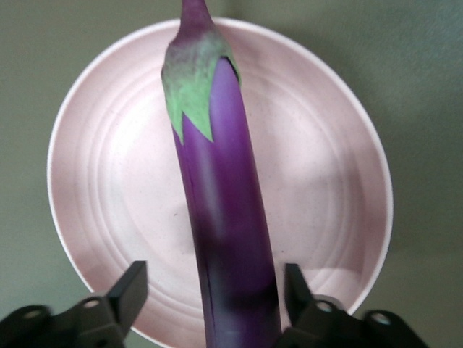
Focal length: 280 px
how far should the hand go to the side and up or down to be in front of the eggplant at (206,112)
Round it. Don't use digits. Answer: left zero centimetres; up nine centimetres
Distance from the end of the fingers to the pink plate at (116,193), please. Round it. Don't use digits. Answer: nine centimetres
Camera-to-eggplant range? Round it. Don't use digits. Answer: twelve centimetres
